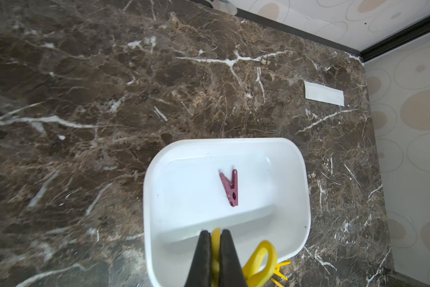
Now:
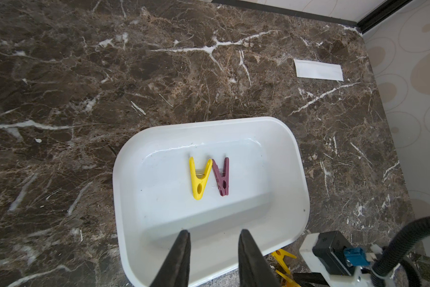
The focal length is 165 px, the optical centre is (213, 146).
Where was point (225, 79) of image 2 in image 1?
[242, 93]
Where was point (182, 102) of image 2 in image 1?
[202, 112]
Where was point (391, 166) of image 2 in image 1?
[375, 188]
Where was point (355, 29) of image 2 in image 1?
[358, 58]
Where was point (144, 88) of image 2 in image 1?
[168, 94]
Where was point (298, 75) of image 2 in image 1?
[306, 97]
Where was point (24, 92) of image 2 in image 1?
[50, 86]
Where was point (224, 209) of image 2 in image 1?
[231, 218]
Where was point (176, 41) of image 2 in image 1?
[201, 51]
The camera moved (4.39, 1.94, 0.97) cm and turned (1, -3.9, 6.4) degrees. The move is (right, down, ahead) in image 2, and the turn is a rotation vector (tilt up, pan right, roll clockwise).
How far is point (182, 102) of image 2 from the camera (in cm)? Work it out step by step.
In image 1: (202, 112)
Lens distortion: small
Corrected for the turn = (202, 112) rotated by (-1, 3.9, -6.4) degrees = (210, 116)
Parallax in x = 210 - 182 = 28 px
Pixels from centre = 210 - 213 = -3 px
Depth = (focal length * move right - pixels from centre * move ahead) / parallax = (165 * 4.39 - (-3) * 0.97) / 28 = (724.35 - (-2.91)) / 28 = 727.26 / 28 = 26.0 cm
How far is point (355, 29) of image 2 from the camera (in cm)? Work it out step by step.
In image 1: (358, 58)
Lens distortion: small, but non-square pixels can throw off triangulation
Depth ~ 47.1 cm
